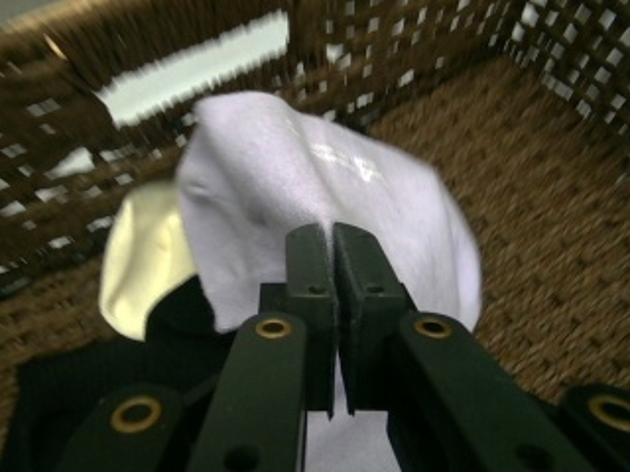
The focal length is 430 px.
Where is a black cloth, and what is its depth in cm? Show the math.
Pixel: (65, 380)
Edges: (8, 434), (212, 315)
Apparent size = sqrt((212 - 8)^2 + (434 - 315)^2) = 236 px
Physical size ≈ 9.7 cm
Distance = focal length * physical size / apparent size = 430 * 9.7 / 236 = 17.7 cm
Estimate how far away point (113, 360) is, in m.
0.173
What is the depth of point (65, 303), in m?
0.195
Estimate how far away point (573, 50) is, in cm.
22.0
